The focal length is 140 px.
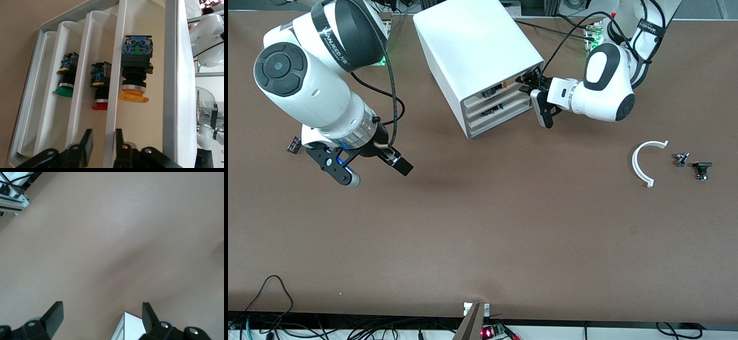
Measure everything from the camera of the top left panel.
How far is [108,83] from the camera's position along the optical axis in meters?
0.21

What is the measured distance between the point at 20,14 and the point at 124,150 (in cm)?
32.3

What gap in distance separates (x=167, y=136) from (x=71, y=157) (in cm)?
7.8

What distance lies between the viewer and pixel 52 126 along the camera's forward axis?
0.23m

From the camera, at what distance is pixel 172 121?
0.369 feet

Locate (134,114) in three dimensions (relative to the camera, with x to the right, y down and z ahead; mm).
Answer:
(31, 43, 199)

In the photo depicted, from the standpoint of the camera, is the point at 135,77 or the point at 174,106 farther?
the point at 135,77

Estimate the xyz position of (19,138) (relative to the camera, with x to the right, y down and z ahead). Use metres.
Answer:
(-0.178, 0.101, 0.255)

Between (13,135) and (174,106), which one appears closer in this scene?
(174,106)

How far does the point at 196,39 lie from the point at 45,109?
2.390 feet

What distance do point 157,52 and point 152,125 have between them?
0.381 feet

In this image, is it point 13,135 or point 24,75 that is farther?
point 24,75

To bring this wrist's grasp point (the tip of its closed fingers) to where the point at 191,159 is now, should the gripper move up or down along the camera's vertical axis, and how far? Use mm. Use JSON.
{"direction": "down", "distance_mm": 68}

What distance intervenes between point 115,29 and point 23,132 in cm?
25.4

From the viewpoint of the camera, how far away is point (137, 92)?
15.8 cm

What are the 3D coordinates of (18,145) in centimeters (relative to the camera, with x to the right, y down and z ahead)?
(-17.6, 11.1, 25.1)

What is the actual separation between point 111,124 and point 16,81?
0.756 feet

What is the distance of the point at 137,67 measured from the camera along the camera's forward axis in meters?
0.16

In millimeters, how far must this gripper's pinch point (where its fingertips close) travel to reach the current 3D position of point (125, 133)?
38

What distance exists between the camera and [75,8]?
0.23 m

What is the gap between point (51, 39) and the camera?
0.29m

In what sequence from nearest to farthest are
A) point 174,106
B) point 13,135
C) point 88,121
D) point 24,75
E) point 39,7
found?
point 174,106, point 88,121, point 13,135, point 24,75, point 39,7

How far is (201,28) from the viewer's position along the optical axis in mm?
624

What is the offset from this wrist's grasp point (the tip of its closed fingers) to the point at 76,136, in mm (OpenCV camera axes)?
(-41, 9, 23)

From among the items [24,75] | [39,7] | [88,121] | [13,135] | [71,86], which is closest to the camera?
[88,121]

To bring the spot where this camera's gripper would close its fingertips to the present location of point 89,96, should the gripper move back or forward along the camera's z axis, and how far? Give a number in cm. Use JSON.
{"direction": "forward", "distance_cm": 4.5}

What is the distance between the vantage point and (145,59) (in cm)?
15.4
